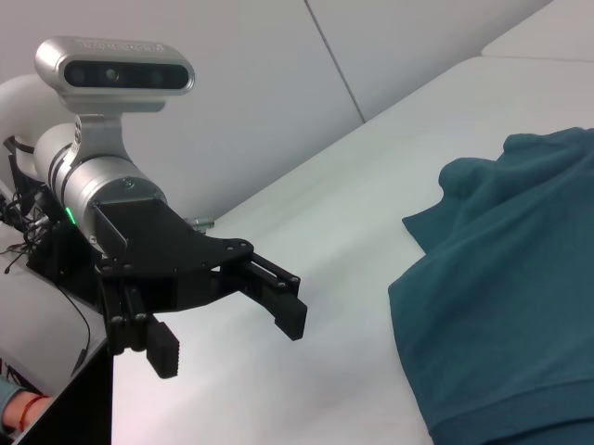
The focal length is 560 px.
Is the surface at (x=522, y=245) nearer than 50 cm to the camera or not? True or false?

true

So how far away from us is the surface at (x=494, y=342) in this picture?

About 0.350 m.

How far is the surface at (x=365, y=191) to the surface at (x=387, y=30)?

Just about 0.294 m.

